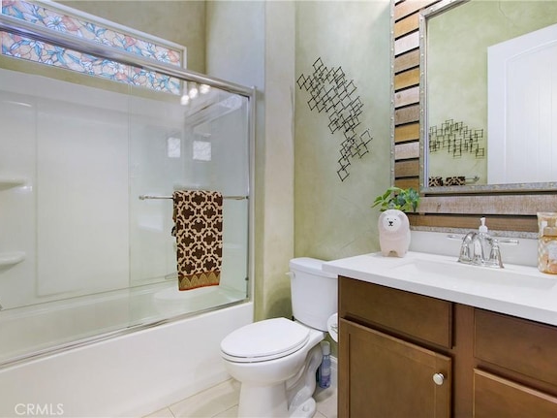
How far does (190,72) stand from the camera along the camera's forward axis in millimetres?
1825

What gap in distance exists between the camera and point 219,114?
86.9 inches

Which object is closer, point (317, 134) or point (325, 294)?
point (325, 294)

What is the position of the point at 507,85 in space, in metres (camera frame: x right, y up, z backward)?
(0.90, 0.49, -1.14)

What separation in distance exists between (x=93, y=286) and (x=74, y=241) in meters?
0.36

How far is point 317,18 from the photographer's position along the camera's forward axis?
6.37ft

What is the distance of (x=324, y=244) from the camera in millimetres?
1888

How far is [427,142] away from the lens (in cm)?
137

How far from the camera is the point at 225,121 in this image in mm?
2195

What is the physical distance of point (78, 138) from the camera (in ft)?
7.19

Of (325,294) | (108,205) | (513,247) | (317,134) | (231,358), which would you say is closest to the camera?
(513,247)

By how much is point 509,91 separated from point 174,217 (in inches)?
68.2

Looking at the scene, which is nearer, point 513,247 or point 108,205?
point 513,247

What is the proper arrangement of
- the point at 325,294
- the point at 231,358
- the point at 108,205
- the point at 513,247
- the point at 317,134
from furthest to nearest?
the point at 108,205 > the point at 317,134 > the point at 325,294 > the point at 231,358 > the point at 513,247

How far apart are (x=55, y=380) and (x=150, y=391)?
44 cm

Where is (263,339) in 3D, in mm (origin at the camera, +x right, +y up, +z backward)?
(-68, -632, -1440)

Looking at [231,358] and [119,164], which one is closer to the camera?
[231,358]

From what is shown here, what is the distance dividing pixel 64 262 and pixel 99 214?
15.3 inches

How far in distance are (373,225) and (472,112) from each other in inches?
27.1

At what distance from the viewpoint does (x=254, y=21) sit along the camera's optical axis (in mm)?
2060

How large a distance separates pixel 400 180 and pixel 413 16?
787mm

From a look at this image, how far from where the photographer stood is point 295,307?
174cm

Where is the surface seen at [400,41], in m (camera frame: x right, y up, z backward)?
(0.61, 0.83, -1.46)
